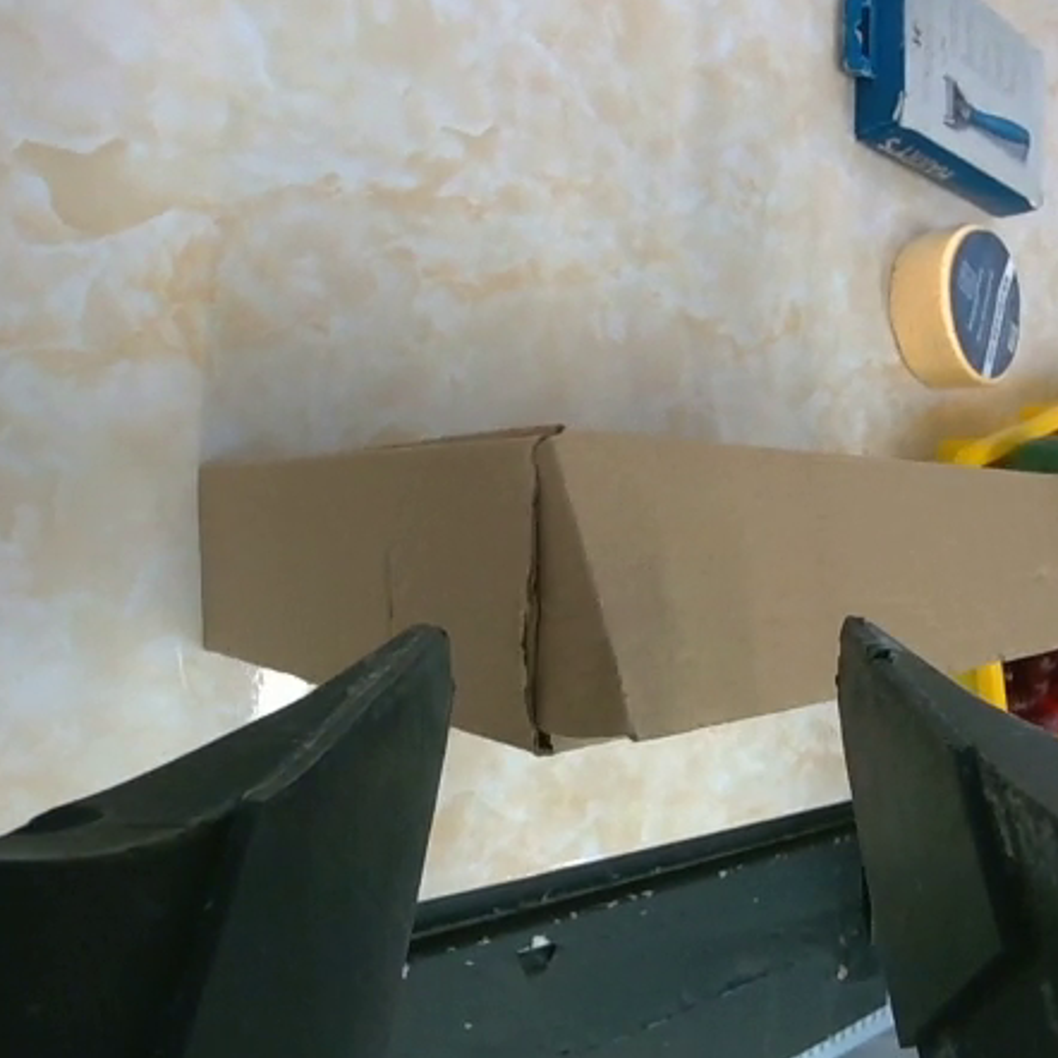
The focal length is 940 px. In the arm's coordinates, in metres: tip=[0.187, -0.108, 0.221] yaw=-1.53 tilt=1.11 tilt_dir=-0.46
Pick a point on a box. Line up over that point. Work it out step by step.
Box: pixel (625, 587)
Spot straight below the gripper: (477, 627)
Error right in the image: about 0.016 m
Error up in the image: about 0.008 m
Image right, in the arm's axes = (cos(yaw), sin(yaw)) = (cos(-1.53), sin(-1.53)) = (0.041, -0.999)
Image up, in the arm's axes = (-sin(yaw), cos(yaw)) = (0.999, 0.041)
Move = error right * image right + error up * image up = 0.016 * (0.041, -0.999) + 0.008 * (0.999, 0.041) = (0.009, -0.016) m
Goal = tip + move = (0.187, -0.108) + (0.009, -0.016) = (0.196, -0.124) m
Length of the move = sqrt(0.009^2 + (-0.016)^2) = 0.018 m
Already lined up (within 0.02 m)? 0.018 < 0.02, so yes
